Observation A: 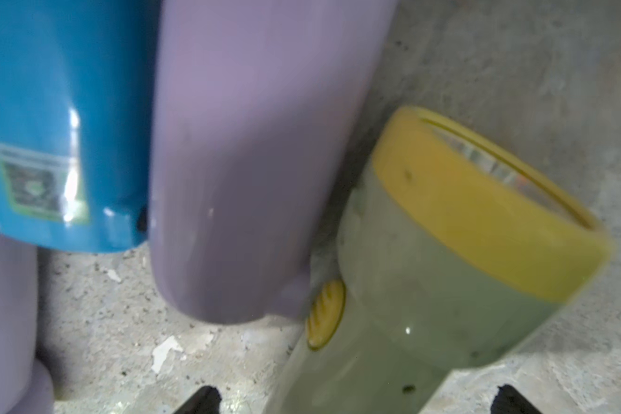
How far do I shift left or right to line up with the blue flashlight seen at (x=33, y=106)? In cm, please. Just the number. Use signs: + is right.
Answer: -6.1
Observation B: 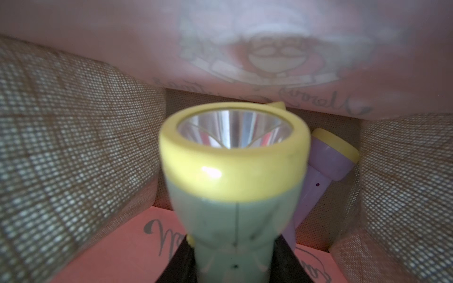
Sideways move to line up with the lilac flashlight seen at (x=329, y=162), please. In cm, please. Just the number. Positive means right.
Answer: 8.7
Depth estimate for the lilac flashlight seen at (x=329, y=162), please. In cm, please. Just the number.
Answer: 14.1
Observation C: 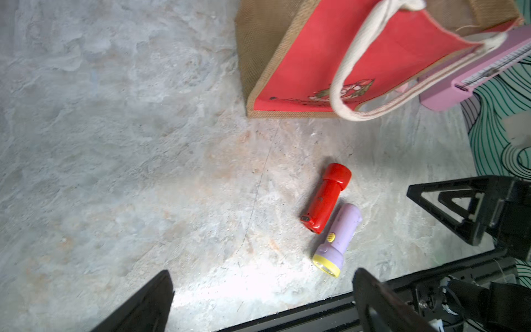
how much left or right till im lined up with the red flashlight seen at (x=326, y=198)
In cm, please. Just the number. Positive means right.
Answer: 11.1
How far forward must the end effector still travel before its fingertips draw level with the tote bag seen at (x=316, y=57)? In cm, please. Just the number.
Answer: 18.9
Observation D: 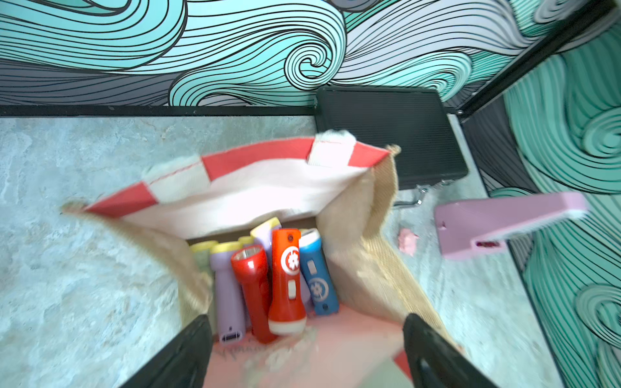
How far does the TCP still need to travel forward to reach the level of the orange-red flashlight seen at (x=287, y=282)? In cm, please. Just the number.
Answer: 13.6
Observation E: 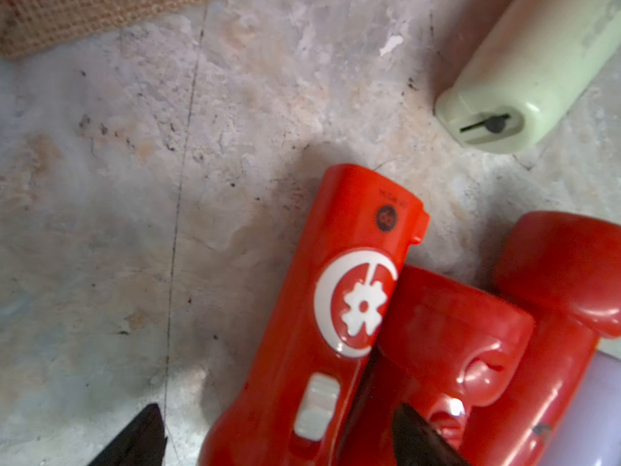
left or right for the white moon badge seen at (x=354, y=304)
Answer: right
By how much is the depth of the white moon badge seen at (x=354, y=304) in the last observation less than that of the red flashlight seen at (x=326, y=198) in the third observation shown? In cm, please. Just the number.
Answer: 22.5
